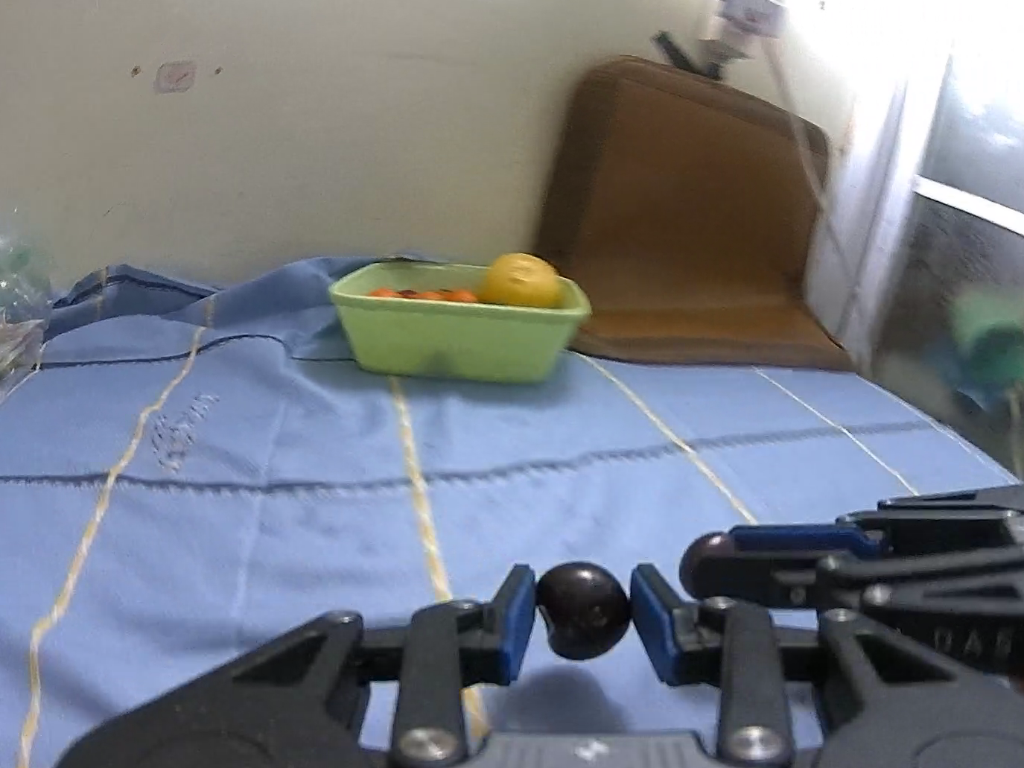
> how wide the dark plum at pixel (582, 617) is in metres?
~0.022 m.
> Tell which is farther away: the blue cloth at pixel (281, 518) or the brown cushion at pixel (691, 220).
The brown cushion.
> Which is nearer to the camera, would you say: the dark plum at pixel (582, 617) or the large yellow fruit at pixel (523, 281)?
The dark plum.
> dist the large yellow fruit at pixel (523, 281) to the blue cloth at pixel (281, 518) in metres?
~0.267 m.
